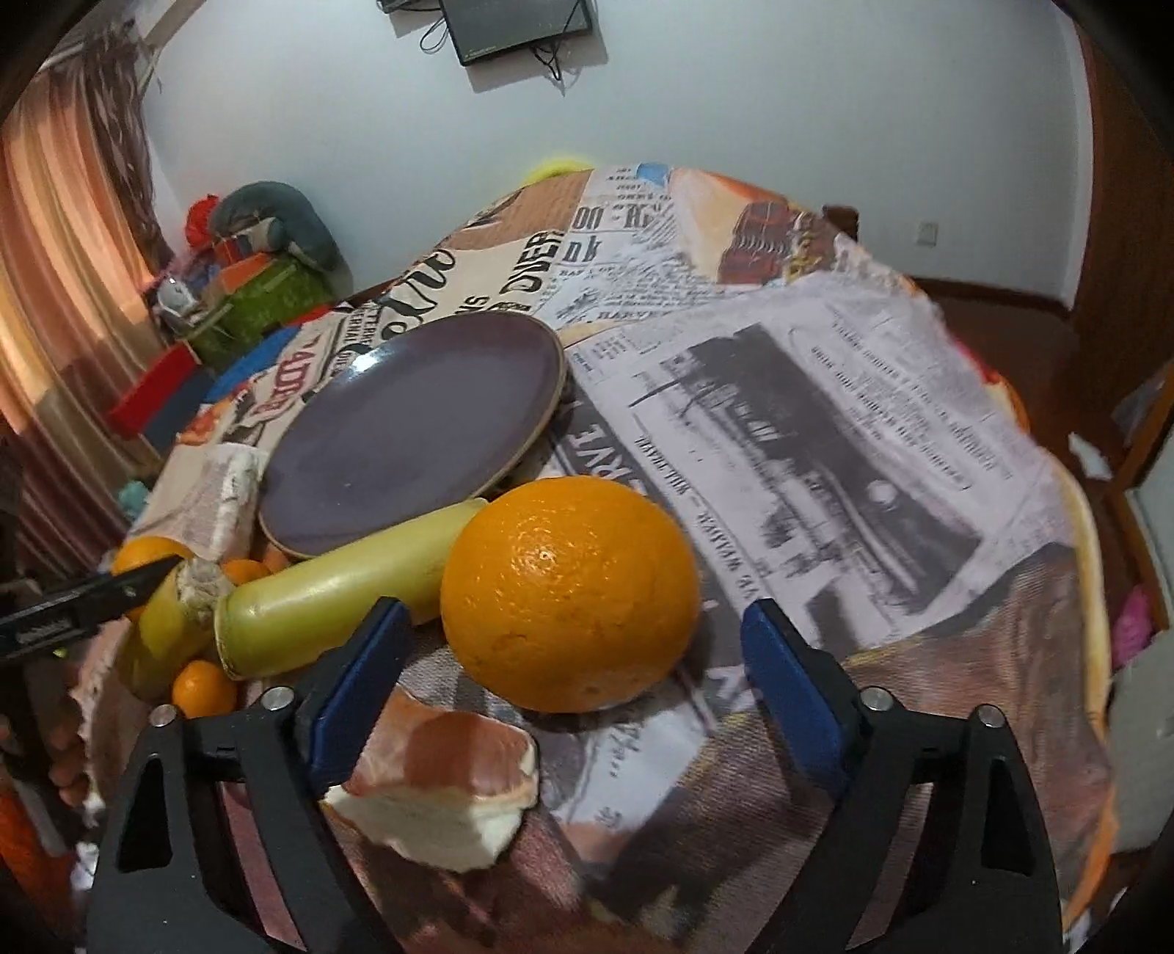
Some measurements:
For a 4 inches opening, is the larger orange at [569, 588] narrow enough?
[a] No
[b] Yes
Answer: b
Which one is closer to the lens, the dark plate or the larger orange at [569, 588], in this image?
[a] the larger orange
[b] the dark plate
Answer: a
